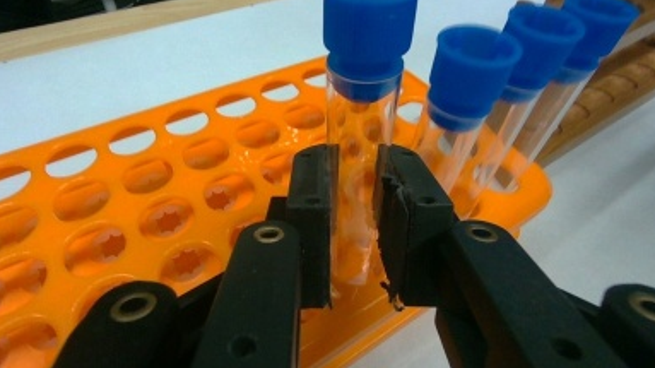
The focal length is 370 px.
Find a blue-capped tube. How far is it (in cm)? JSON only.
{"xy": [477, 50], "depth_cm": 7.6}
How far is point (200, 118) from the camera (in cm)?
16.7
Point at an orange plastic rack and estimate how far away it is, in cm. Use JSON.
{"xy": [120, 202], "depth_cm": 12.7}
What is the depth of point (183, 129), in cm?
16.7
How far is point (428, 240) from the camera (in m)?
0.075
